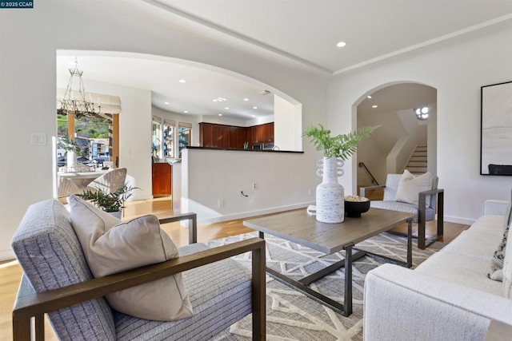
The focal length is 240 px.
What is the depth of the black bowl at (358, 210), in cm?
205.5
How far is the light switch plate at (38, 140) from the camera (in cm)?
240.6
